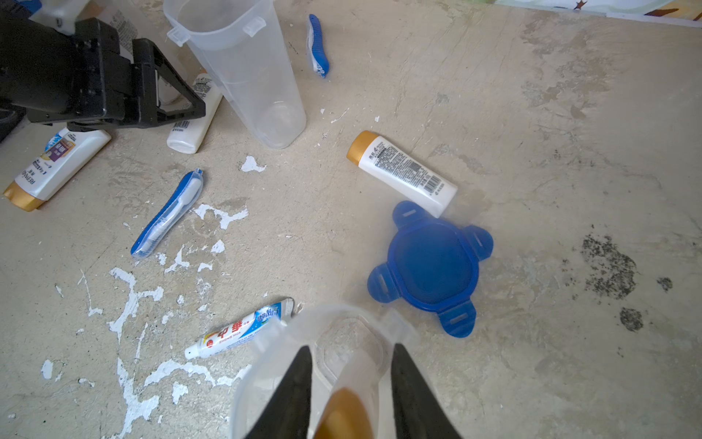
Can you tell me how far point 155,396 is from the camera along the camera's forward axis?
22.9cm

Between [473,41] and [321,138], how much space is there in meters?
0.25

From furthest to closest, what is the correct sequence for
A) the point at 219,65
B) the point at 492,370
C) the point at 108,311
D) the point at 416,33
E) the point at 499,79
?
the point at 416,33
the point at 499,79
the point at 108,311
the point at 492,370
the point at 219,65

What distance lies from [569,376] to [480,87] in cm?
29.8

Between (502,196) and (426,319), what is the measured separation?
0.485ft

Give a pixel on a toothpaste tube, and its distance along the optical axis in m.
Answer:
(239, 334), 0.224 m

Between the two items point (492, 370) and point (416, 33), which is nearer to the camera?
point (492, 370)

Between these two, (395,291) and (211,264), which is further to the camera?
(211,264)

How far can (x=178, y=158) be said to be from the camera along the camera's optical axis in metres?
0.31

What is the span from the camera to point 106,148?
32.6cm

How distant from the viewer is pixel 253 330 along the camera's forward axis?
0.23 m

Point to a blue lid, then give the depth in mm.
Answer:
(431, 266), 240 mm

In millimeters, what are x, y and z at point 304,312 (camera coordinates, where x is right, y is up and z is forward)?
(-44, -86, 240)

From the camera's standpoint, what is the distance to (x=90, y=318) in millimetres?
256

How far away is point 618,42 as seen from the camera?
321 millimetres

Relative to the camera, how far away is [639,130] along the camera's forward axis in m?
0.28

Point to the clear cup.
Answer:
(262, 341)

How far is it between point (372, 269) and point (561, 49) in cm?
36.9

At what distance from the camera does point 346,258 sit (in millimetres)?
255

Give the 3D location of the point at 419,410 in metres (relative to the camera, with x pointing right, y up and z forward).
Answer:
(0.018, -0.047, 0.064)
